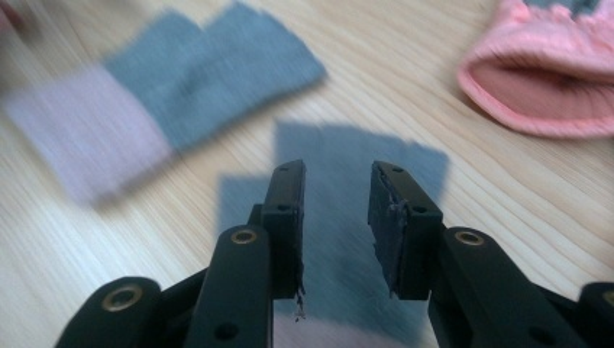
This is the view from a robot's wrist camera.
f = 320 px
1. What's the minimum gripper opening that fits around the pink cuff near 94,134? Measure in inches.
2.1 in
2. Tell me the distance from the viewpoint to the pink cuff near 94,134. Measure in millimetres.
161 mm
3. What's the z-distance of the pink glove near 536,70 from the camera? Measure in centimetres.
16.7 cm
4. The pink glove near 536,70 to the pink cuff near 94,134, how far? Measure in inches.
9.2 in
